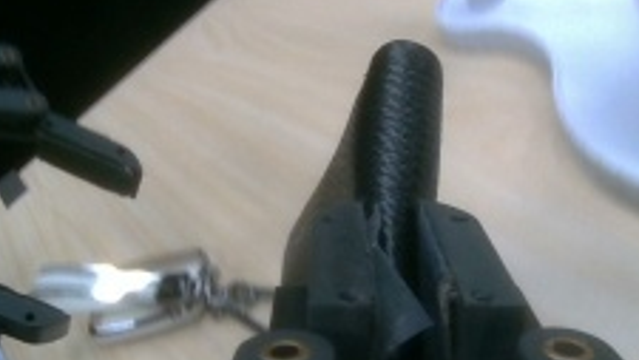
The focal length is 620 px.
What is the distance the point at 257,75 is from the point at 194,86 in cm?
5.9

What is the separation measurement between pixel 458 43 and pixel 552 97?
0.076 m

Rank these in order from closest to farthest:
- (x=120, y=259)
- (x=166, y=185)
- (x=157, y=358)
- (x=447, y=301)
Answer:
(x=447, y=301) → (x=157, y=358) → (x=120, y=259) → (x=166, y=185)

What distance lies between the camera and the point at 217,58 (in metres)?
0.473

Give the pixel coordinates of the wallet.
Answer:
(393,131)

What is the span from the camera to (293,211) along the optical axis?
32.1 cm

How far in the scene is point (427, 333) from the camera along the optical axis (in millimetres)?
88

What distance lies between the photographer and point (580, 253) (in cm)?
23.0

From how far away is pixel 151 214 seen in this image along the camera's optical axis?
14.98 inches

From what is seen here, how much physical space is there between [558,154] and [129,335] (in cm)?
22.7

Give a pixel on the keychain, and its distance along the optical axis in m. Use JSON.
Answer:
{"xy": [120, 287], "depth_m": 0.328}

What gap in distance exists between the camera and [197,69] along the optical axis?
1.558 ft

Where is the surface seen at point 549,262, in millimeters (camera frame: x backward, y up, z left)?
(-234, -32, -88)

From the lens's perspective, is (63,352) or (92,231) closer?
(63,352)

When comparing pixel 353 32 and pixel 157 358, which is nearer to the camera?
pixel 157 358

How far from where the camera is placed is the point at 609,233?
0.230m

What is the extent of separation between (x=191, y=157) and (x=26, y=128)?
161mm

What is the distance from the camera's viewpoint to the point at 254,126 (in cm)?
38.9

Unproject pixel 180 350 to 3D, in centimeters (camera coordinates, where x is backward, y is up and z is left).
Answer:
(-29.6, -8.3, 6.7)
